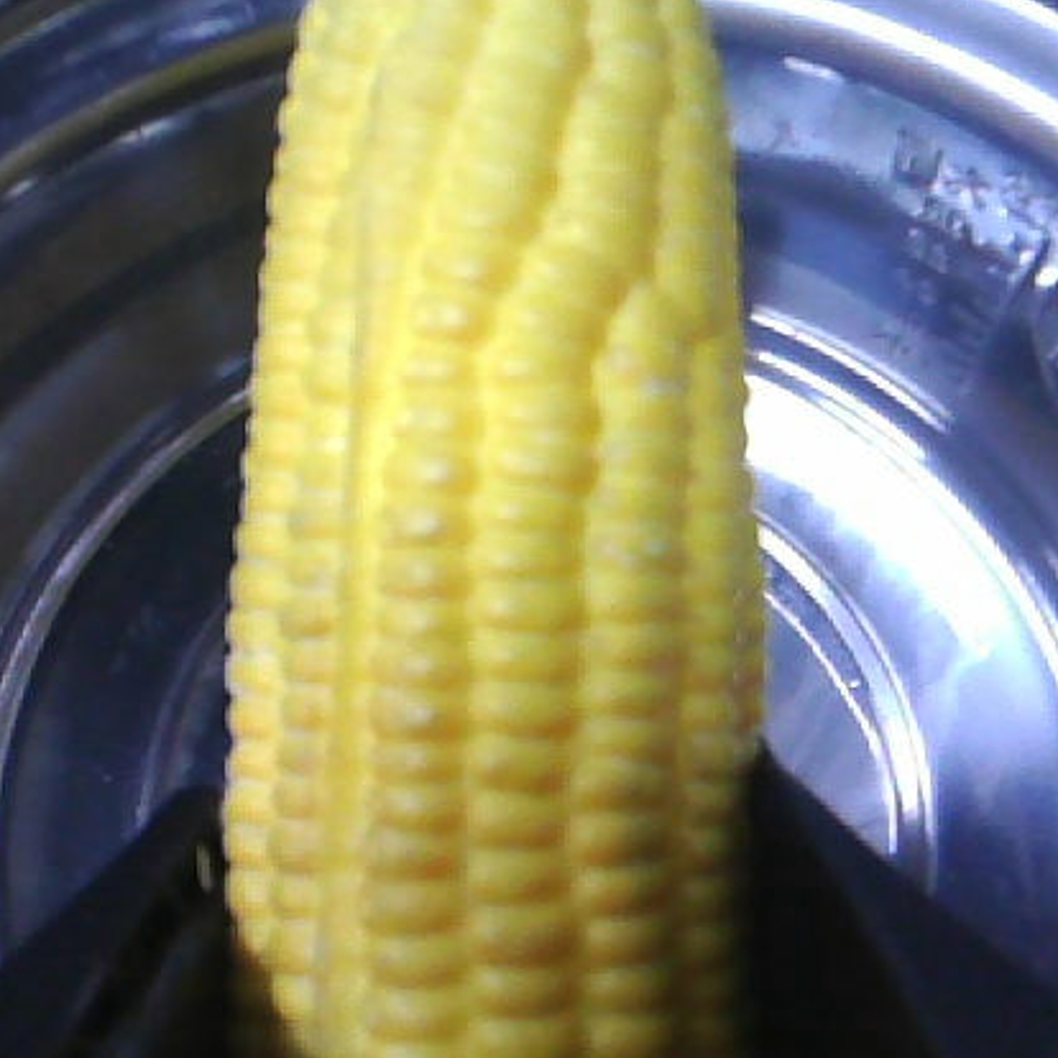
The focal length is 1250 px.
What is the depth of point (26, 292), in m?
0.186
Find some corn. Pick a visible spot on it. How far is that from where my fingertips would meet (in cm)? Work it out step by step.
Where the fingertips would meet: pixel (491, 875), depth ≈ 11.7 cm
Corn: pixel (499, 624), depth ≈ 9.1 cm
Forward = object depth - fingertip depth = 9.1 - 11.7 = -2.6 cm
Right of the fingertips ≈ 0.0 cm
Down from the fingertips ≈ -2.5 cm
Straight-line distance = sqrt(forward^2 + right^2 + down^2) = sqrt((-2.6)^2 + 0.0^2 + (-2.5)^2) = 3.6 cm
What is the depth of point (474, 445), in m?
0.093
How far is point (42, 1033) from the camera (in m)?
0.072
